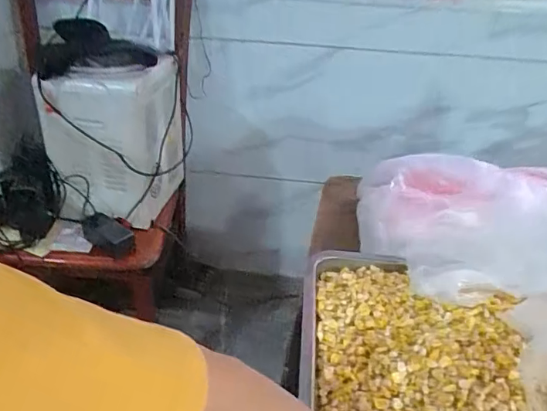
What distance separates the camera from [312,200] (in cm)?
140.4

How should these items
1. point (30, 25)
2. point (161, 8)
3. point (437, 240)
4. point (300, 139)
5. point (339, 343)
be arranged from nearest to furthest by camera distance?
point (339, 343)
point (437, 240)
point (161, 8)
point (30, 25)
point (300, 139)

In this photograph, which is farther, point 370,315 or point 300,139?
point 300,139

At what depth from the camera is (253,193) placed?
1.421 m

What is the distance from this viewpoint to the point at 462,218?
0.615 meters

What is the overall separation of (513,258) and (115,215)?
814 mm

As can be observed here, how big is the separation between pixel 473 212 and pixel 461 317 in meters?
0.161

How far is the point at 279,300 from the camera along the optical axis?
154.9cm

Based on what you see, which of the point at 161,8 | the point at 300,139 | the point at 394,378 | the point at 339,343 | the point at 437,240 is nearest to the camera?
the point at 394,378

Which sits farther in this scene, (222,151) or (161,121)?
(222,151)

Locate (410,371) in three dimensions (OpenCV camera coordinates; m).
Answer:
(0.135, 0.163, 0.479)

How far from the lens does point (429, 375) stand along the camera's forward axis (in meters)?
0.473

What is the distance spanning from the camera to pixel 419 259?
0.595m

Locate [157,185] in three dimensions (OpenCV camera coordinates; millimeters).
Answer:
(-266, -47, 1117)

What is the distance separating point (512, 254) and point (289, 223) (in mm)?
952

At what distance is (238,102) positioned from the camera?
51.31 inches

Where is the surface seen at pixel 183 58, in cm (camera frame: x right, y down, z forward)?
(-20.2, -33.0, 109.4)

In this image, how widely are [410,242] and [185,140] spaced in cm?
74.7

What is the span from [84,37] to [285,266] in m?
0.928

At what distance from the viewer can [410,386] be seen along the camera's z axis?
1.539 feet

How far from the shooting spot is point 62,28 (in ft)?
3.072

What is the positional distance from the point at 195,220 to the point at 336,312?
1050 millimetres
